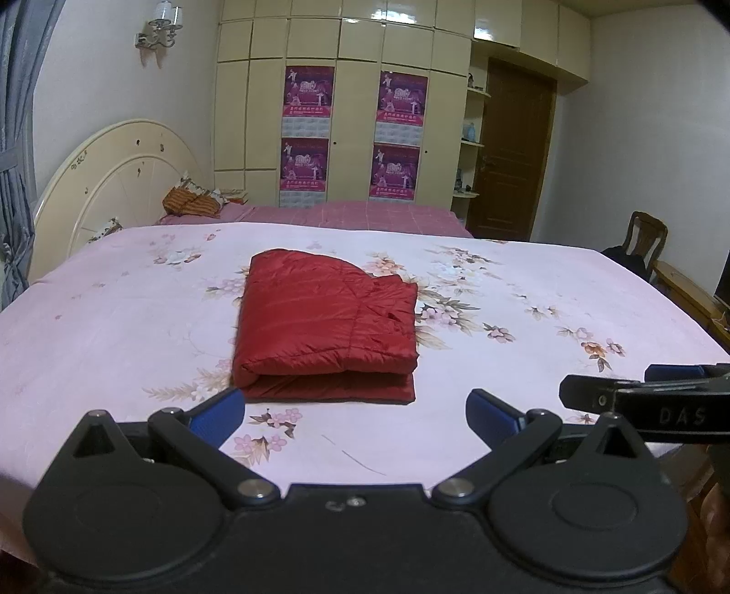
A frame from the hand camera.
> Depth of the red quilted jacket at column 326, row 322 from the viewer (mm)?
Around 411 mm.
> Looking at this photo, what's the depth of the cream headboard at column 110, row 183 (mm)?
1163 mm from the camera.
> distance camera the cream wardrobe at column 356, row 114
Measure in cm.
That's 235.1 cm.
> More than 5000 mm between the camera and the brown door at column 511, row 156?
no
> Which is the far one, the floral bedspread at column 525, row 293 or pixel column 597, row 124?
Pixel column 597, row 124 lies farther out.
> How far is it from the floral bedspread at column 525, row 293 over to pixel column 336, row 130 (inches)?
88.4 in or so.
